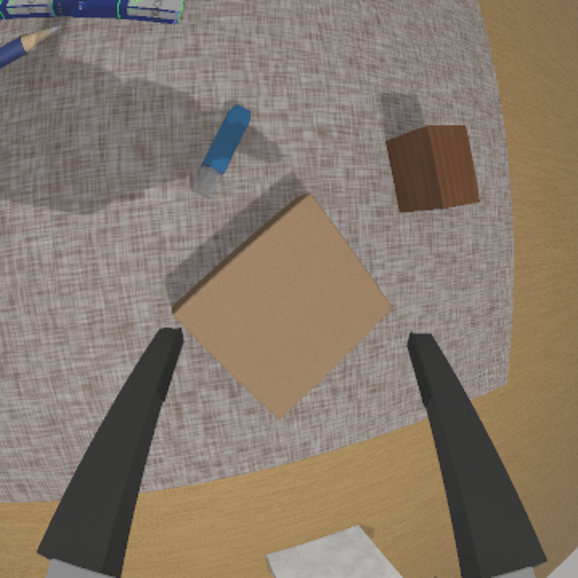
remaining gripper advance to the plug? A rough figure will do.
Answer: 4 in
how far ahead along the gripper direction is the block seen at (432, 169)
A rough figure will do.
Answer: 5 in
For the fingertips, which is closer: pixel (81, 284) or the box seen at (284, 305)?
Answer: The box seen at (284, 305)
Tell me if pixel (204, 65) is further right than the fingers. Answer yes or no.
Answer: No
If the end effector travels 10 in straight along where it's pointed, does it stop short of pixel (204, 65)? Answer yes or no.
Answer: No
